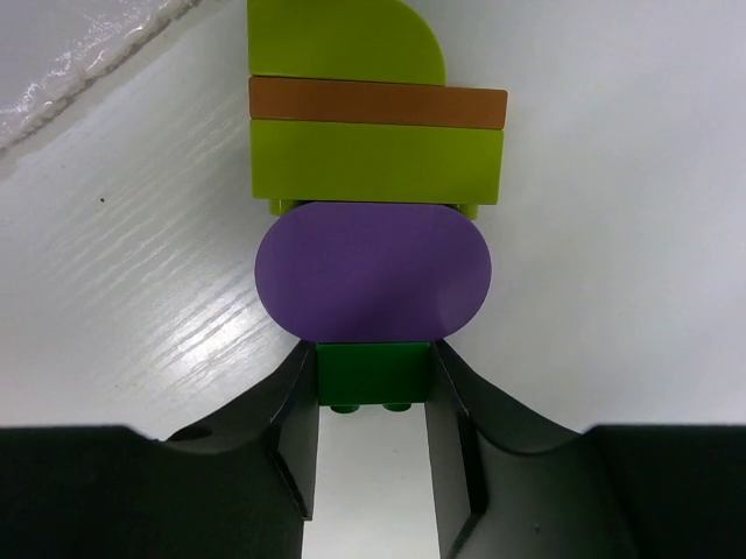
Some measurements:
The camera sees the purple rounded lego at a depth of 0.119 m.
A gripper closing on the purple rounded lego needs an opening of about 0.037 m.
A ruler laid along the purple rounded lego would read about 0.062 m.
